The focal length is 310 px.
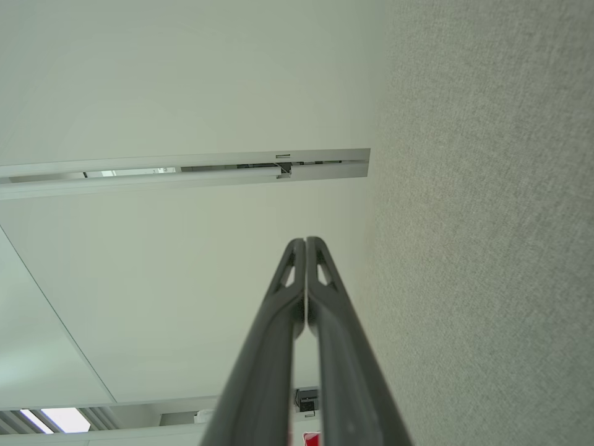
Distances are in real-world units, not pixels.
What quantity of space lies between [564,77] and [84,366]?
48.62 inches

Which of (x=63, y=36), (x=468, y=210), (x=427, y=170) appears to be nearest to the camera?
(x=468, y=210)

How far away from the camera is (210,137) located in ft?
2.094

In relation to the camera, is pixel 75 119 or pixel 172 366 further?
pixel 172 366

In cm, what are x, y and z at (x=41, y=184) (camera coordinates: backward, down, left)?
(-64.7, -8.3, 55.3)

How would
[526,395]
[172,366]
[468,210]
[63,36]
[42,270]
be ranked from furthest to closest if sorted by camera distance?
[172,366], [42,270], [63,36], [468,210], [526,395]

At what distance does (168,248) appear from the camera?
762mm

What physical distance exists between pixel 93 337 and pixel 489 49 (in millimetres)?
1091

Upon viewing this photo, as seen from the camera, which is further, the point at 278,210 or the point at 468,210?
the point at 278,210

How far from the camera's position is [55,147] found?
621 mm

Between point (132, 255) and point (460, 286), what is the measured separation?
2.489ft

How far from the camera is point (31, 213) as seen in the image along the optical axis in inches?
26.86

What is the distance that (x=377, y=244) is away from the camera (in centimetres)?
39.8

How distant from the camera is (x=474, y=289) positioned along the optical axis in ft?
0.672

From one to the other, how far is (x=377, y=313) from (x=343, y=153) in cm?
39.4

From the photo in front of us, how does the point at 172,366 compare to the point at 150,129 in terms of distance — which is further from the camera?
the point at 172,366

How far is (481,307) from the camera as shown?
199 mm

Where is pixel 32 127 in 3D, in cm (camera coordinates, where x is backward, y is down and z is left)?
(-59.8, -19.3, 53.4)

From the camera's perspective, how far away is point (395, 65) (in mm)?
316

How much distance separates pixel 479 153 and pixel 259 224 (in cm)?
60.2

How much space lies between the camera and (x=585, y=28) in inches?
4.82

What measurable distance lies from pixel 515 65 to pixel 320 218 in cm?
61.6

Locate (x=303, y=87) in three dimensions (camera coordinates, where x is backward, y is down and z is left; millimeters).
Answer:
(-612, -271, -13)
